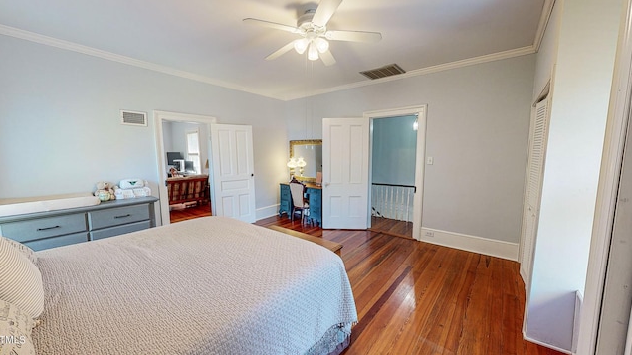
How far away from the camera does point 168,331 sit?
820mm

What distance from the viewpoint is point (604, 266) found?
0.58m

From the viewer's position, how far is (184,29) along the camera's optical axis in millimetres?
2174

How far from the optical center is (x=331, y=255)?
149cm

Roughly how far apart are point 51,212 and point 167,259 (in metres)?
1.78

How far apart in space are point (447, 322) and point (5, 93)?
14.9 ft

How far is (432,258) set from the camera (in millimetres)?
2920

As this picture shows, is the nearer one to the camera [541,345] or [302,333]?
[302,333]

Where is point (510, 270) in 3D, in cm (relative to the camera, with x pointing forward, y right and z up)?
(256, 218, -105)

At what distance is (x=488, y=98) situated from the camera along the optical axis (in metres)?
2.84

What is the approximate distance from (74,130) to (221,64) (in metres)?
1.83

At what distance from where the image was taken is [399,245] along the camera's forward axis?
3337 millimetres

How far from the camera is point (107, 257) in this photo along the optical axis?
4.55 feet

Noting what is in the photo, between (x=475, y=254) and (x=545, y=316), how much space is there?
149 centimetres

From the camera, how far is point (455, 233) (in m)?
3.19

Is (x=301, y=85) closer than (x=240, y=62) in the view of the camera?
No

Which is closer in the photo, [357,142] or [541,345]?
[541,345]

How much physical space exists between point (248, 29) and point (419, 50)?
192cm

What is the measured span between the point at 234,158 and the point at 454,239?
3.69m

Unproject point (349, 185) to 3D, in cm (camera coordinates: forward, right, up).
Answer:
(396, 59, -14)

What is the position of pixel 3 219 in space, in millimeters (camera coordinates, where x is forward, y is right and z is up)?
(1944, -2689, -358)

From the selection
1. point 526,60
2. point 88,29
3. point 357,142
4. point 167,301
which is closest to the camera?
point 167,301

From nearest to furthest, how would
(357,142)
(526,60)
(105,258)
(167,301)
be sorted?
1. (167,301)
2. (105,258)
3. (526,60)
4. (357,142)
